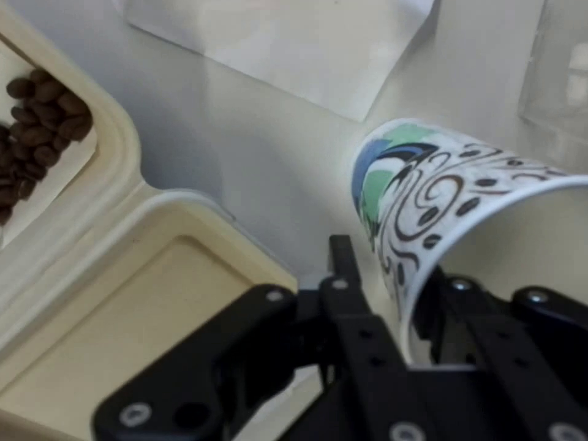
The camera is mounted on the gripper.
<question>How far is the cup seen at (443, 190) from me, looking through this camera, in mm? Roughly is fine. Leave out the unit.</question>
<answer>146</answer>
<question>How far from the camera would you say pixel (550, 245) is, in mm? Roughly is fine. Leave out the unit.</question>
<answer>177</answer>
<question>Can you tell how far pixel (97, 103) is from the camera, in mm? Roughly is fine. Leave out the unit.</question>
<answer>165</answer>
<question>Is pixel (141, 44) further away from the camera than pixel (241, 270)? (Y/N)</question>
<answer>N</answer>
